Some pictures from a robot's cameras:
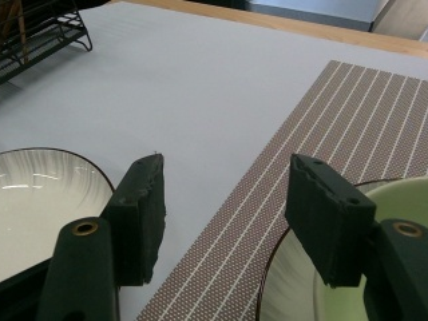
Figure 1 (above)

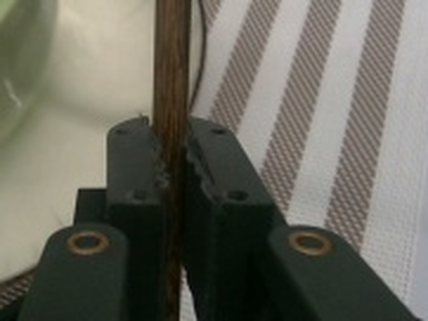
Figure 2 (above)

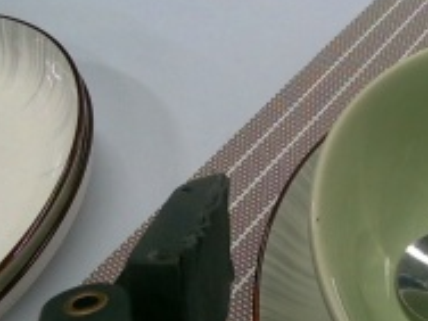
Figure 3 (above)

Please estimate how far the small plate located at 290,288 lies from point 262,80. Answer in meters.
0.126
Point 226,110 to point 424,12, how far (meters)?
0.122
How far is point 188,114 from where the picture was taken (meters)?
0.242
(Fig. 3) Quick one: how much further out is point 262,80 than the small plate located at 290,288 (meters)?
0.099
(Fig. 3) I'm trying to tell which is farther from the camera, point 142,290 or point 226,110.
point 226,110
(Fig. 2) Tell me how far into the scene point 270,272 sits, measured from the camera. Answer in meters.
0.071
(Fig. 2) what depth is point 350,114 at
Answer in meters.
0.186
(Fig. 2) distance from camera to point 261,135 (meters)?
0.182
